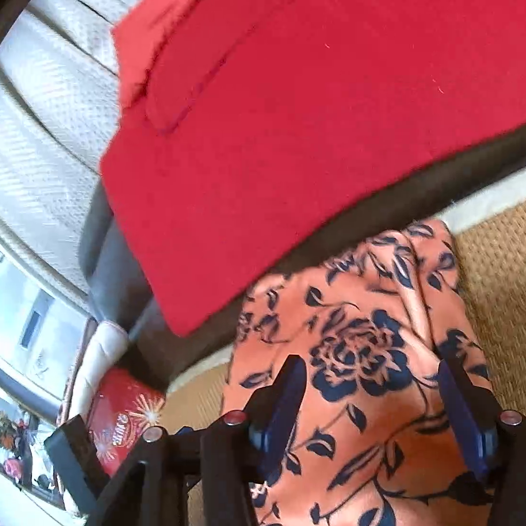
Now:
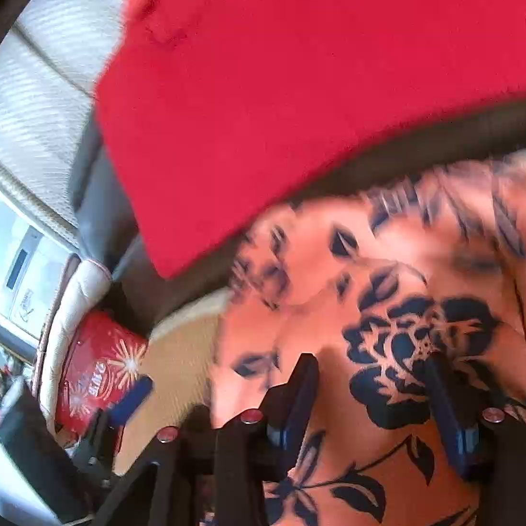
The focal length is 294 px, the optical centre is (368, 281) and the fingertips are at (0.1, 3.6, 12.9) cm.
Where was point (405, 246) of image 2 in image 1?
[349, 292]
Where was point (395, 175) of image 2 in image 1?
[343, 248]
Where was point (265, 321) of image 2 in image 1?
[263, 351]
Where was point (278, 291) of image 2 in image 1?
[271, 331]
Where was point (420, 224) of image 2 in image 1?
[357, 276]
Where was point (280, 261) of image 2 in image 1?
[273, 311]
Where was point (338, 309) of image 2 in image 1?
[308, 336]
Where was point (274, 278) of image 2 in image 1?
[269, 323]
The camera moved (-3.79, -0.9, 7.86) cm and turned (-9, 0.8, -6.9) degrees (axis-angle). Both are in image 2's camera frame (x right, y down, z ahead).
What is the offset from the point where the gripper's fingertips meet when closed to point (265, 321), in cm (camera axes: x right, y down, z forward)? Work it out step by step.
Match in image 1: (263, 351)
Lens distortion: too large to triangulate
Depth by eye: about 15.4 cm
Right of the camera: about -5.6 cm
Down from the camera: about 2.2 cm
From the fingertips = (right, down, depth) - fingertips = (-5.6, 2.2, 15.4) - (0.1, 3.6, 12.9) = (-5.7, -1.4, 2.5) cm
Between the fingers? no
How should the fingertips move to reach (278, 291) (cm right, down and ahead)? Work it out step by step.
Match in image 1: (271, 331)
Lens distortion: too large to triangulate
Depth by eye: about 16.0 cm
Right of the camera: about -5.1 cm
Down from the camera: about 0.6 cm
From the fingertips = (right, down, depth) - fingertips = (-5.1, 0.6, 16.0) - (0.1, 3.6, 12.9) = (-5.2, -3.0, 3.1) cm
Between the fingers? no
